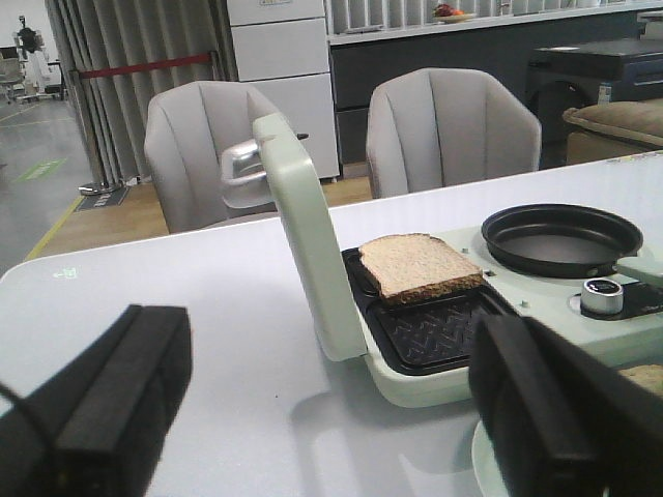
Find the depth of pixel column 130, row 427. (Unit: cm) In this image, the depth of pixel column 130, row 427 is roughly 7.4 cm.
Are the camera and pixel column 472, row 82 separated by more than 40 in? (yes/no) Yes
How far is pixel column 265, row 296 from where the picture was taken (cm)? The range from the camera to pixel column 265, row 296 is 65.9 cm.
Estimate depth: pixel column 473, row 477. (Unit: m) The estimated depth of pixel column 473, row 477 from the camera is 0.379 m.
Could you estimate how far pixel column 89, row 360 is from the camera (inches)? Seen from the camera, pixel column 89, row 360 lies at a depth of 3.3 in.
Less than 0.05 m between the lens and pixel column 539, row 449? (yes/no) No
